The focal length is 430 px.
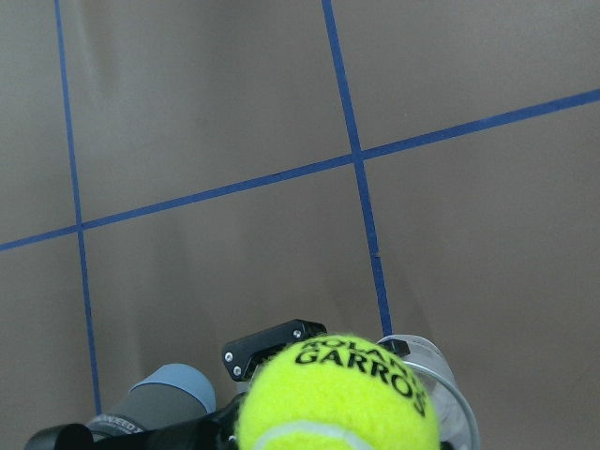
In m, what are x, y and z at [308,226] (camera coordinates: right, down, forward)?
(0.009, 0.003, 0.467)

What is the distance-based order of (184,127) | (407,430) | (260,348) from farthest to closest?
1. (184,127)
2. (260,348)
3. (407,430)

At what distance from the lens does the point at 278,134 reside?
1.592ft

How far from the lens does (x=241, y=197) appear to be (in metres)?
0.501

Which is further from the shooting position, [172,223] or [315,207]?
[172,223]

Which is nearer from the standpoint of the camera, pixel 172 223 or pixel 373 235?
pixel 373 235

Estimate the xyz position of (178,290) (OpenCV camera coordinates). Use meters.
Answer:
(-0.149, 0.082, 0.531)

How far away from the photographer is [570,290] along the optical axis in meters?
0.372

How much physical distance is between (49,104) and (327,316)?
0.513 metres

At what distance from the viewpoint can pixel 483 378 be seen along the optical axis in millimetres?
396

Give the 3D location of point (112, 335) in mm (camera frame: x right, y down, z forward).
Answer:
(-247, 147, 569)

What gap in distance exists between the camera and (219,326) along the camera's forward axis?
50.6cm

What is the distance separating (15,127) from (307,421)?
713 millimetres

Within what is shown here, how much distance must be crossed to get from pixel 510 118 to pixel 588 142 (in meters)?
0.066

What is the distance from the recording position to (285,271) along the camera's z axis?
47.6 cm

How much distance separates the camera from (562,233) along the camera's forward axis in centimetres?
37.6

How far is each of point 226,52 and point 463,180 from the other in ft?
1.023

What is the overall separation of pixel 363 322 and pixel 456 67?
26.7 centimetres

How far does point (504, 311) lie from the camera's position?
0.391 m

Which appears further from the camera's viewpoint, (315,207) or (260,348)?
(315,207)

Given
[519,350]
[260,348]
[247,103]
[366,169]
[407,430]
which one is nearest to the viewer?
[407,430]

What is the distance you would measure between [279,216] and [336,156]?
9.1 cm

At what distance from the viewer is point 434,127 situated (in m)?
0.421
